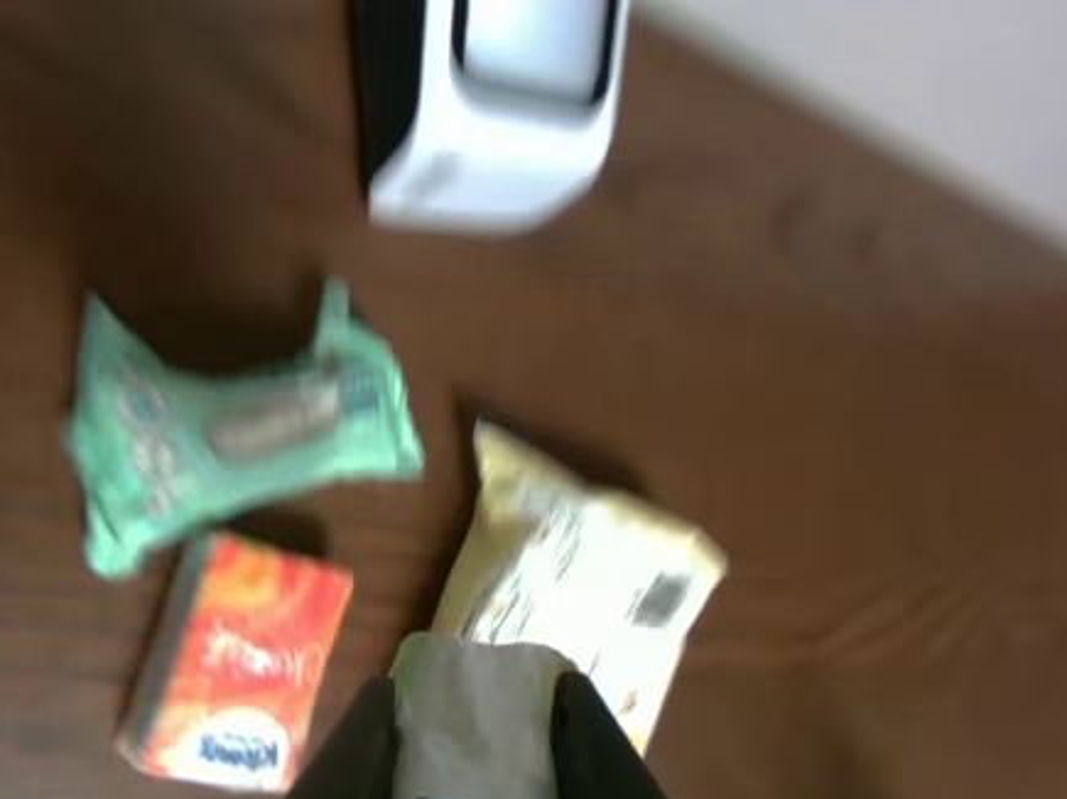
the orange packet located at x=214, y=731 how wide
5.3 cm.

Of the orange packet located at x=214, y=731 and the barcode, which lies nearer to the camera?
The orange packet.

